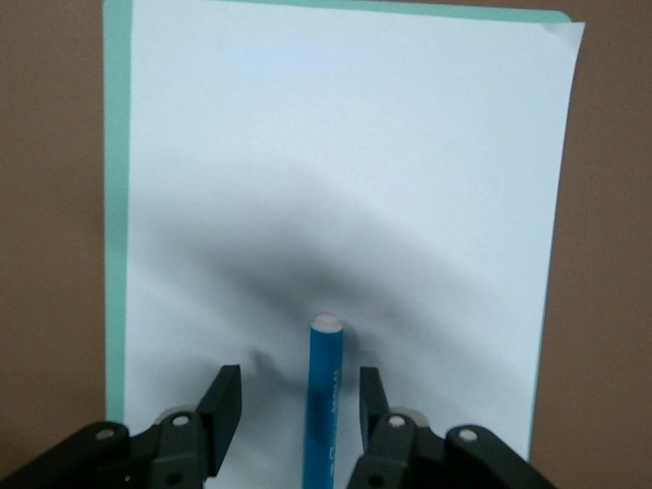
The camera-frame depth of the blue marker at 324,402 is 19.1 cm.
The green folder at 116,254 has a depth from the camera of 19.6 cm.
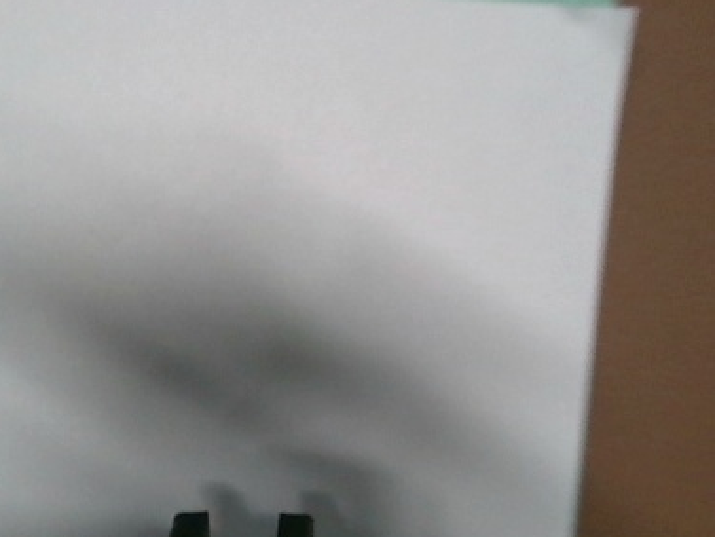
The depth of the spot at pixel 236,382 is 19.0 cm.
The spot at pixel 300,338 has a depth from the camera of 19.1 cm.
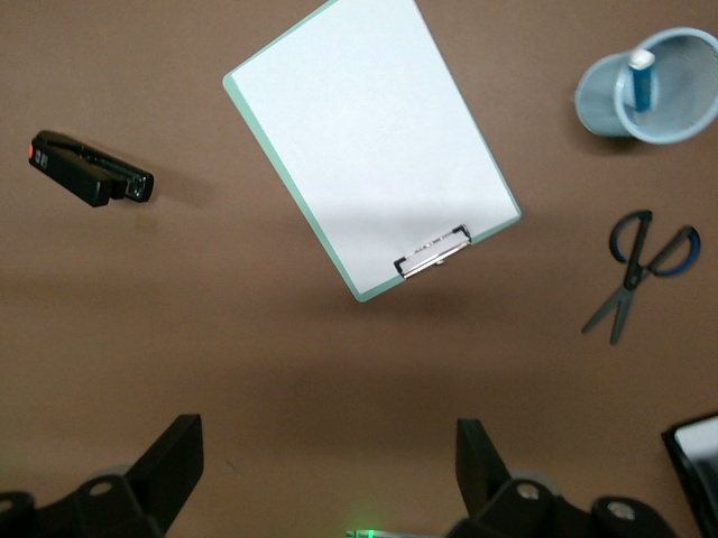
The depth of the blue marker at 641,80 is 36.6 cm.
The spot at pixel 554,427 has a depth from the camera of 57.1 cm.
